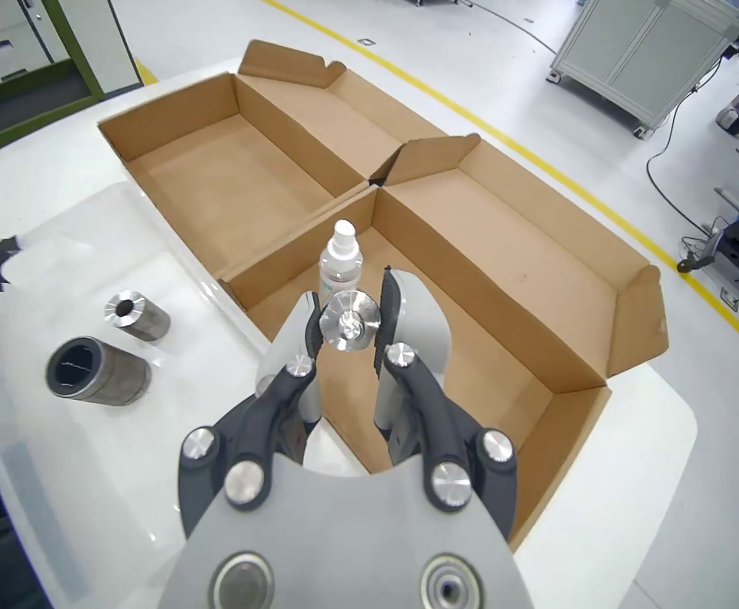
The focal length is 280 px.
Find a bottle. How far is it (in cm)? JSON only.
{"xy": [340, 260], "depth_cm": 22.7}
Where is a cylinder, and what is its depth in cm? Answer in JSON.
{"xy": [135, 315], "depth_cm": 25.6}
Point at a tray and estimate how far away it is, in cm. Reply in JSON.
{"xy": [86, 491], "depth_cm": 22.8}
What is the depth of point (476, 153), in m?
0.439
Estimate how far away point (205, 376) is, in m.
0.286
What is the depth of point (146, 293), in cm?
31.9
